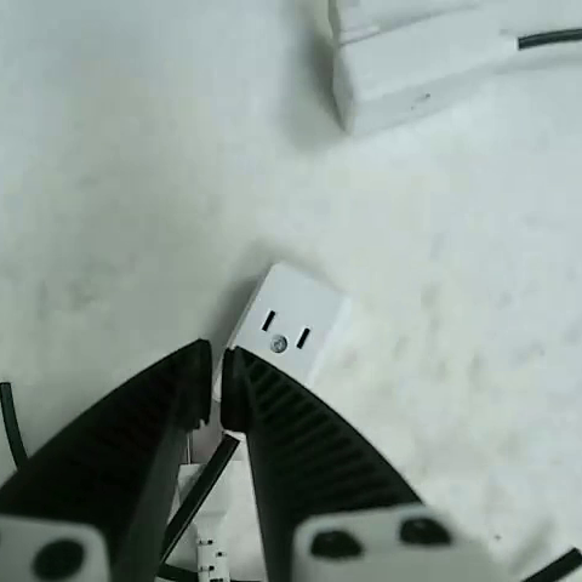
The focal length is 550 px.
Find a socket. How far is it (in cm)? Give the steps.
Pixel: (287, 326)
Edge pixels: (249, 300), (327, 340)
Span in pixels = √((327 − 249)² + (340 − 300)²) = 88 px
Actual span ≈ 2.9 cm
Depth = focal length × actual span ÷ span in pixels = 550 × 2.9 ÷ 88 = 18.1 cm
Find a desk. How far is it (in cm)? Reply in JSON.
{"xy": [32, 144], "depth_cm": 23.0}
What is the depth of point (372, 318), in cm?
18.9
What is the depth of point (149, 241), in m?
0.21
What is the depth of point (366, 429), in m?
0.18
